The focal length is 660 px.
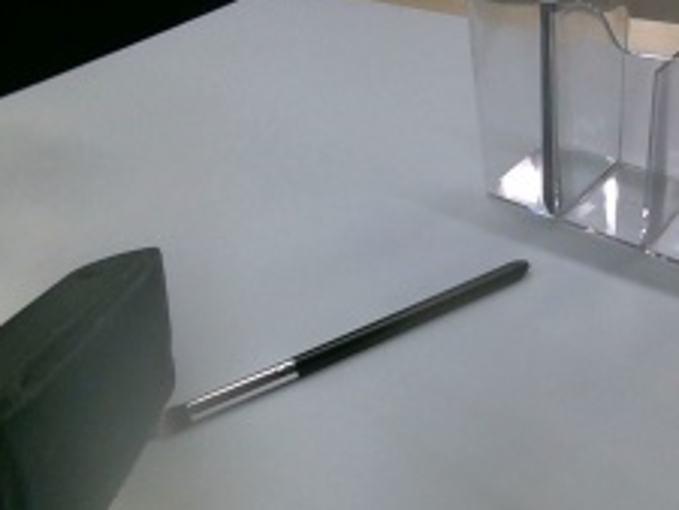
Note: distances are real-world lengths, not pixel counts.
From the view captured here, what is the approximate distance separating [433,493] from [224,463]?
0.07 m

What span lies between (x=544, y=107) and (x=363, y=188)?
0.11 metres

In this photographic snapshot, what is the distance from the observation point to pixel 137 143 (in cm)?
43.9

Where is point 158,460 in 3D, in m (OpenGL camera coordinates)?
(-0.061, -0.069, -0.232)

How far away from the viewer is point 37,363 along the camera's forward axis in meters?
0.06

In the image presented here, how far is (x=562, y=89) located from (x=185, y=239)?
196 millimetres

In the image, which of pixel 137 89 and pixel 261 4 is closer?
pixel 137 89

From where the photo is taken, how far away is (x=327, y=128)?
0.41m

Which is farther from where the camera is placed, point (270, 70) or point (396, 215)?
point (270, 70)

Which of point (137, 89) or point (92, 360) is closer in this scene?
point (92, 360)

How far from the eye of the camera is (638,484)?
0.18 m

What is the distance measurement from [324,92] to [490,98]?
0.19m

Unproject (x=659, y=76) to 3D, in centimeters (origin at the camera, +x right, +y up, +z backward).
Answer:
(10.9, 6.1, -21.1)

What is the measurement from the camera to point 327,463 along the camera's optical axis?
21.6 cm

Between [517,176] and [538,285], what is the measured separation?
0.06 meters

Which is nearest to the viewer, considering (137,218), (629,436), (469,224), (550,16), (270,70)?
(629,436)

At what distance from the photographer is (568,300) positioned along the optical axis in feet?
0.81

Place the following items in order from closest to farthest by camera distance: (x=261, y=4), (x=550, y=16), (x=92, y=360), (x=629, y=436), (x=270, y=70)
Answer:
(x=92, y=360), (x=629, y=436), (x=550, y=16), (x=270, y=70), (x=261, y=4)

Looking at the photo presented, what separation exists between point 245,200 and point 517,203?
0.471ft

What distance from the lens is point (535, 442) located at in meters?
0.20

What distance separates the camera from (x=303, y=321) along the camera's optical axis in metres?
0.27

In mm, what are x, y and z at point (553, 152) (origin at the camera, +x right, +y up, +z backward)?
(90, 43, -265)

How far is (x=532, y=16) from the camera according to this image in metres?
0.24
